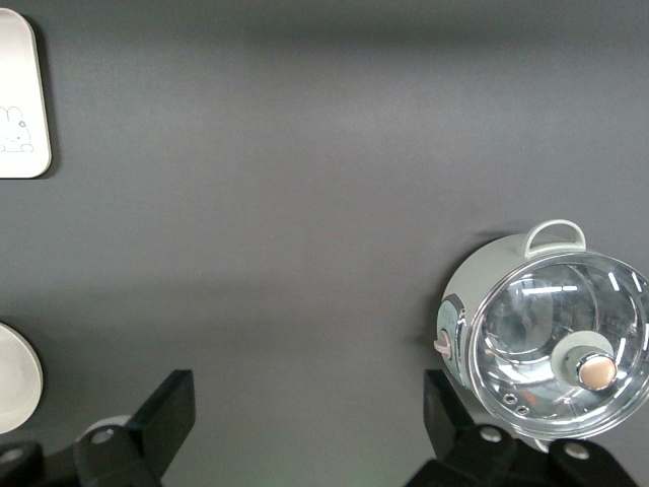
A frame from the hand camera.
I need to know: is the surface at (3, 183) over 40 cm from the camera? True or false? True.
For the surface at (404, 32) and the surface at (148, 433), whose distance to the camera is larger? Farther: the surface at (404, 32)
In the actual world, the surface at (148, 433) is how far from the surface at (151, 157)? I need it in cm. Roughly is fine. About 52 cm, straight-line.
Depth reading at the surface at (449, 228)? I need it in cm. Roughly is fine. Roughly 58 cm from the viewpoint.
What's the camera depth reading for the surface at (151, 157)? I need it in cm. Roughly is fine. 56 cm from the camera.
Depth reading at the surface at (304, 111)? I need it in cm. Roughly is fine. About 55 cm from the camera.
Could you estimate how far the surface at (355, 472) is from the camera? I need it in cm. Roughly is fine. 65 cm, roughly.
